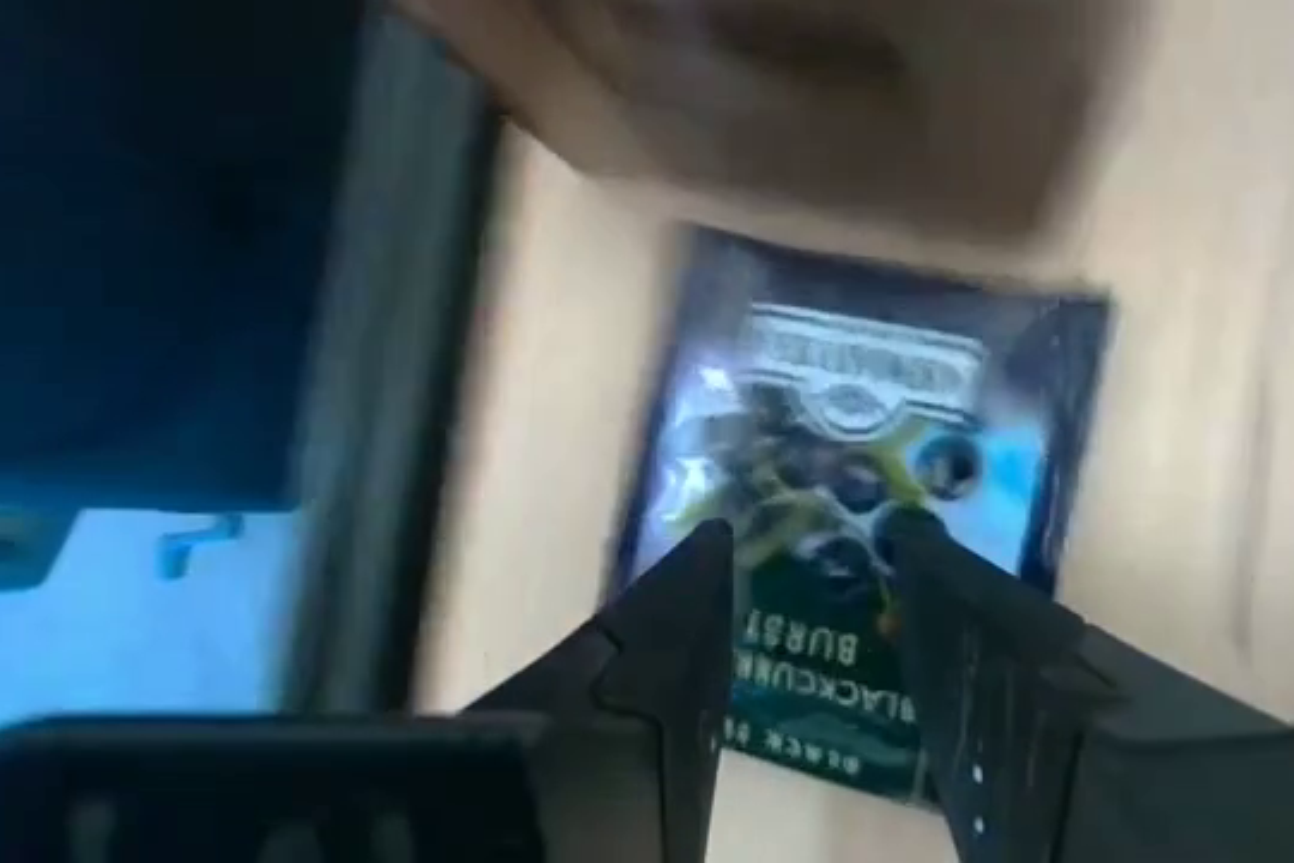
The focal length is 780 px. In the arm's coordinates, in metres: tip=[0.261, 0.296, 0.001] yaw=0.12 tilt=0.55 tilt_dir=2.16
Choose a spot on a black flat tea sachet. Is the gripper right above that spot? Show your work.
Black flat tea sachet: at (861, 490)
Spot straight below the gripper: (826, 563)
Offset right in the picture: about 0.005 m
Offset up in the picture: about 0.010 m
Picture right, in the arm's axes = (cos(yaw), sin(yaw)) = (cos(0.12), sin(0.12)) = (0.993, 0.120)
Picture up, in the arm's axes = (-sin(yaw), cos(yaw)) = (-0.120, 0.993)
Move = offset right * picture right + offset up * picture up = 0.005 * (0.993, 0.120) + 0.010 * (-0.120, 0.993) = (0.004, 0.011) m
New position = tip + move = (0.261, 0.296) + (0.004, 0.011) = (0.265, 0.307) m
Length of the move = sqrt(0.004^2 + 0.011^2) = 0.012 m
Lined up (within 0.02 m)? 0.012 < 0.02, so yes
